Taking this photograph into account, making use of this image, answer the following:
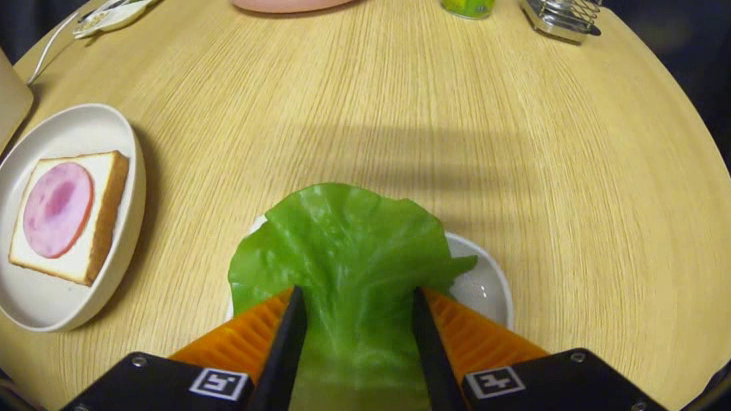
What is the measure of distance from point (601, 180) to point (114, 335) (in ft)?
1.166

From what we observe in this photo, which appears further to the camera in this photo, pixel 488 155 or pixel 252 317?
pixel 488 155

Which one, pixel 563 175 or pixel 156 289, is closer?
pixel 156 289

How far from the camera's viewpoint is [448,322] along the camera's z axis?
118 millimetres

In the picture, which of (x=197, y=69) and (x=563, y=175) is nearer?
(x=563, y=175)

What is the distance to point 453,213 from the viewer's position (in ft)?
0.636

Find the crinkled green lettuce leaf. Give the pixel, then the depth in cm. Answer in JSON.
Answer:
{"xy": [352, 270], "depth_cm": 14.7}

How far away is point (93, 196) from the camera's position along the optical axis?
0.498 feet

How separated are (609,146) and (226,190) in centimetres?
29.3

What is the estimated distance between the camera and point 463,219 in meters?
0.192

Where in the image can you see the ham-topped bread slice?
(69,215)

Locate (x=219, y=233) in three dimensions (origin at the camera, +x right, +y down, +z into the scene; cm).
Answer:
(-8.8, 2.2, 18.5)

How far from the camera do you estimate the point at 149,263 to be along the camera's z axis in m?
0.172

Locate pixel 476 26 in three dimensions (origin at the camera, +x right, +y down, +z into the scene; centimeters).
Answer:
(11.8, -20.9, 27.9)

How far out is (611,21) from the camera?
30.8cm

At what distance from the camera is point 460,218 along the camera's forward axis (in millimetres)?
192

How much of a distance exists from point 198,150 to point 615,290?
31.1cm

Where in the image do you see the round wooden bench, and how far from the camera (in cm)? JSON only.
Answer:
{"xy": [433, 109], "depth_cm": 22.9}

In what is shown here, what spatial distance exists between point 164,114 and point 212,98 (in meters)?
0.046

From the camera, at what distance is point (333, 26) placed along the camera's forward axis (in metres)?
0.281
